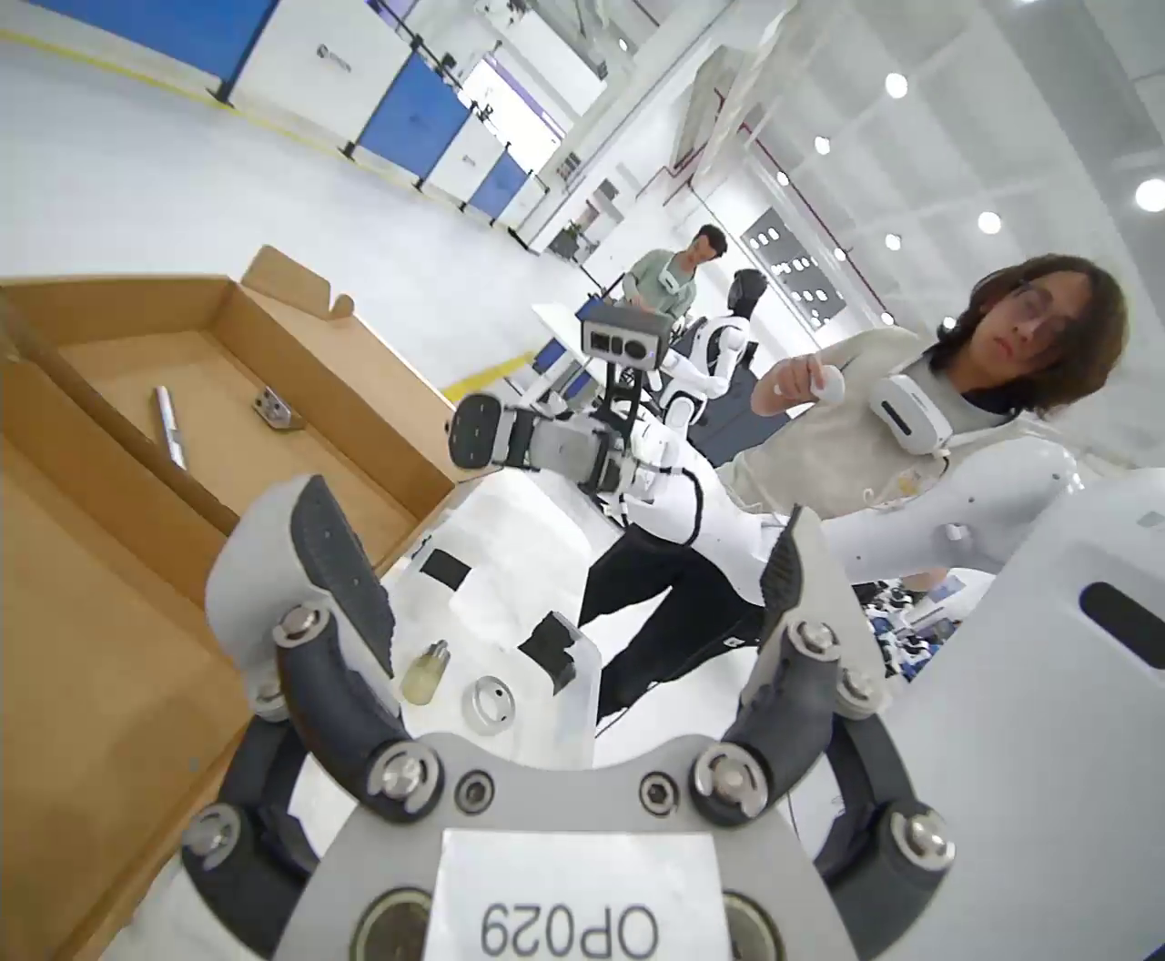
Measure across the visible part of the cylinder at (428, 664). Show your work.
Physical size ≈ 5.5 cm
Edges: (410, 703), (440, 640)
Size in pixels = √((440 - 410)² + (703 - 640)²) = 70 px
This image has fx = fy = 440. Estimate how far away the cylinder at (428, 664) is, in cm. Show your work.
Depth = focal length · physical size / size in pixels = 440 · 5.5 / 70 = 34.6 cm
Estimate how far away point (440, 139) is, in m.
3.877
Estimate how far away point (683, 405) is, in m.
2.279
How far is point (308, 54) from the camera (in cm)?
256.2
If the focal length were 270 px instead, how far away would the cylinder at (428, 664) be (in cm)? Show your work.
Depth = focal length · physical size / size in pixels = 270 · 5.5 / 70 = 21.2 cm
